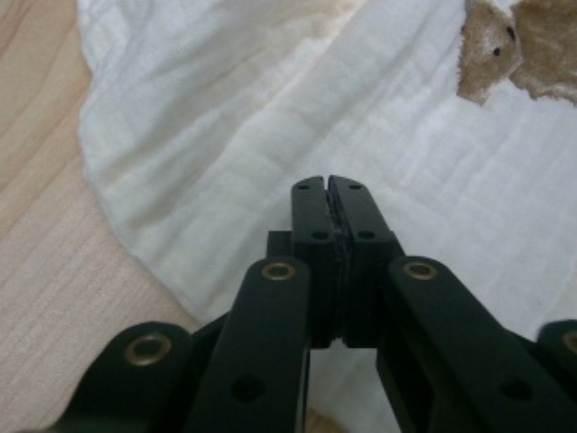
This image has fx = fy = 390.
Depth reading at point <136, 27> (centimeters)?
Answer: 13.0 cm.
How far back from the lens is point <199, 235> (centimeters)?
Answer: 11.1 cm from the camera.
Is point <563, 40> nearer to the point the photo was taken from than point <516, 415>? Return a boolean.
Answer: false
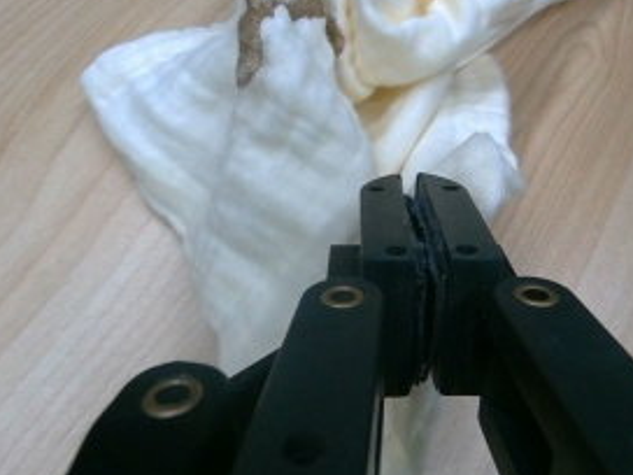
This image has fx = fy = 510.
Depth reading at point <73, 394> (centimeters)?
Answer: 13.7 cm.
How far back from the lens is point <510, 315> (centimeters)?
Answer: 6.8 cm from the camera.
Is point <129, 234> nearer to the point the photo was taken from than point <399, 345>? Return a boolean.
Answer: false
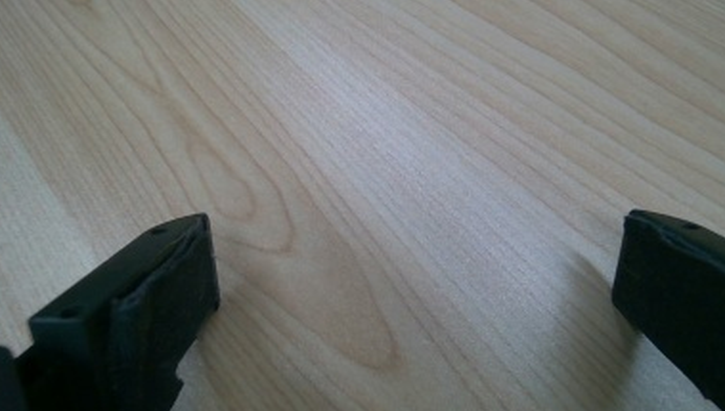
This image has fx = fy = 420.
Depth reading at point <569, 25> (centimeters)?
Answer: 13.4 cm.
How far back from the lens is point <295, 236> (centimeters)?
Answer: 10.4 cm from the camera.
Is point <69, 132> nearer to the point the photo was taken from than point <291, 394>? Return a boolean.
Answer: false
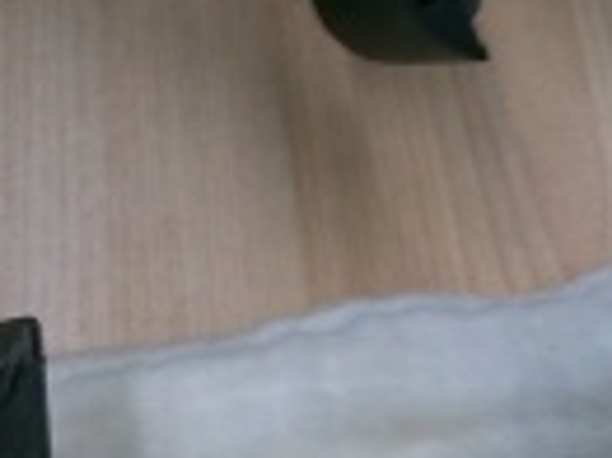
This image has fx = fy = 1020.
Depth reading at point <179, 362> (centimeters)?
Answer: 12.0 cm.
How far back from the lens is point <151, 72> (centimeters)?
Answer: 15.9 cm from the camera.
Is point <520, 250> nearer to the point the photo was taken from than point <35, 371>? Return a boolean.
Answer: false
